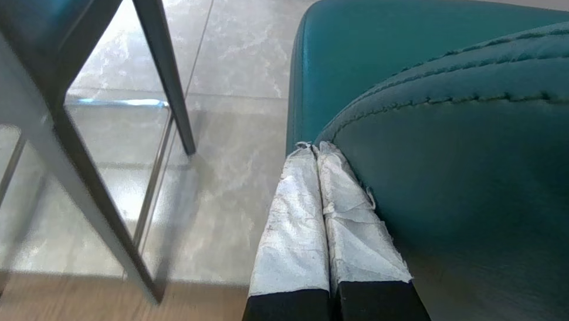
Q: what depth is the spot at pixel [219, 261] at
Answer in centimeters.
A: ~88.7cm
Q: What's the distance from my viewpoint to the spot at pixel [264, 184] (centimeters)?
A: ~102.9cm
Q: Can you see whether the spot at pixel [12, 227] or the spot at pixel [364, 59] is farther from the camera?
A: the spot at pixel [12, 227]
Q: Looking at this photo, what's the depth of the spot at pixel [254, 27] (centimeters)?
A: ~148.3cm
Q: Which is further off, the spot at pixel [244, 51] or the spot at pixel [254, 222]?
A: the spot at pixel [244, 51]
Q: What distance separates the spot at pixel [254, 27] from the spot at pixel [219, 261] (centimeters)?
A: ~95.5cm
